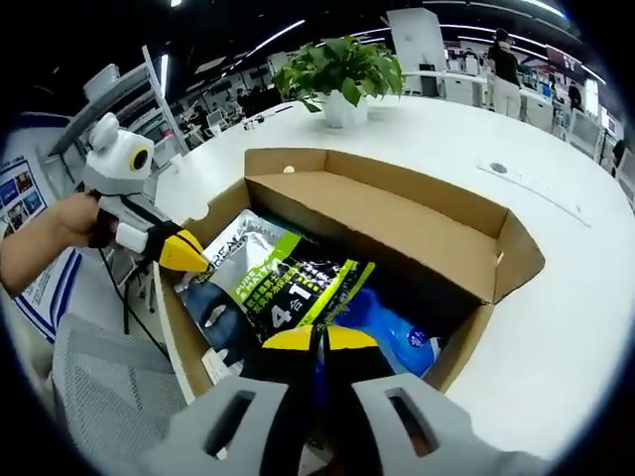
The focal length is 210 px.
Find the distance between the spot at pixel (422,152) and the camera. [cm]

37.1

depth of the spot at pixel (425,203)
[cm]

23.8

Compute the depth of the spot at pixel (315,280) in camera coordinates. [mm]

148

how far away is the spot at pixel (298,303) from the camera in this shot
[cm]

13.8

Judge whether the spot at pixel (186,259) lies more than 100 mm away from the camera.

yes

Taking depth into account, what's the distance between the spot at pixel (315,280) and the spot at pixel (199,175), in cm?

73.0

